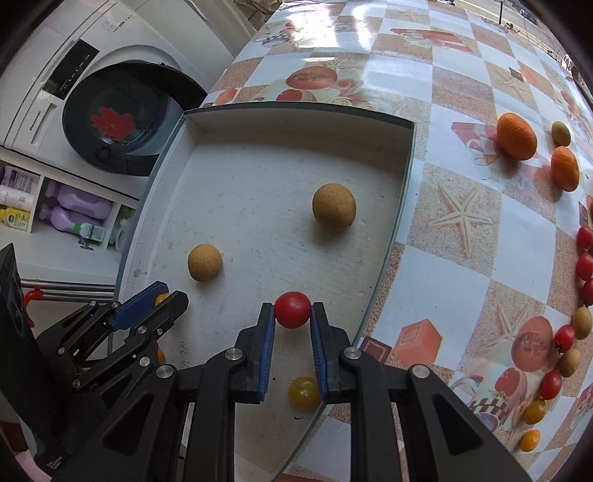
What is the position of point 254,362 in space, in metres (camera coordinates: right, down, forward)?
(-0.013, 0.040, 0.076)

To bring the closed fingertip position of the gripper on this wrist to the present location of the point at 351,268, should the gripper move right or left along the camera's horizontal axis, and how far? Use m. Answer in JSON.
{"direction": "right", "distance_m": 0.036}

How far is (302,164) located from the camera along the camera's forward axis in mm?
159

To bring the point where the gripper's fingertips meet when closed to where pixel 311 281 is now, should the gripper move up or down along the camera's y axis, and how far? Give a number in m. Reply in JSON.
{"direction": "up", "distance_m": 0.018}

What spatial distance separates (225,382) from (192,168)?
0.203m

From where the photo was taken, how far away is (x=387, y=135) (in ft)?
0.416

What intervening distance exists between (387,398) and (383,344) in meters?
0.078

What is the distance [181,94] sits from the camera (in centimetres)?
37.5

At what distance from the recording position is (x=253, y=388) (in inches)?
2.59

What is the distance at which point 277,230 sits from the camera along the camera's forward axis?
15.7 centimetres

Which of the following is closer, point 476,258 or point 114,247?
point 476,258

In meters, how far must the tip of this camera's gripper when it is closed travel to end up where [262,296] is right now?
0.033

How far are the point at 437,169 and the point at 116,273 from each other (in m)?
0.837

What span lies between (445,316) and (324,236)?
95 mm

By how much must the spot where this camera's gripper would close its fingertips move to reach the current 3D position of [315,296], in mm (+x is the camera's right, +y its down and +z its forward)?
(14, -10, 12)

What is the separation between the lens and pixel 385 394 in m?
0.055

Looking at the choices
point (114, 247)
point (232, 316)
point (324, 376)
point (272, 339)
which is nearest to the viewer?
point (324, 376)

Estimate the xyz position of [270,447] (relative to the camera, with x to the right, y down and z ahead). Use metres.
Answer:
(-0.017, 0.156, 0.133)

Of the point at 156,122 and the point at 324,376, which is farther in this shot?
the point at 156,122

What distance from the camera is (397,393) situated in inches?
2.45

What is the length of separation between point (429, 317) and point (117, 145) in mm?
850

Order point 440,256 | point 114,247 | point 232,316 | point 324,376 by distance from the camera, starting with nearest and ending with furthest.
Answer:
1. point 324,376
2. point 440,256
3. point 232,316
4. point 114,247

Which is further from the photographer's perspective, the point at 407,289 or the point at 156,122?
the point at 156,122

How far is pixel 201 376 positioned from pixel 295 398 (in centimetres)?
7.9

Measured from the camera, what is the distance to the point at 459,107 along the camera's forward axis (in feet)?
0.400

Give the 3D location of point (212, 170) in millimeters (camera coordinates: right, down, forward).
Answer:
(-72, -76, 191)

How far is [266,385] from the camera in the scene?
72mm
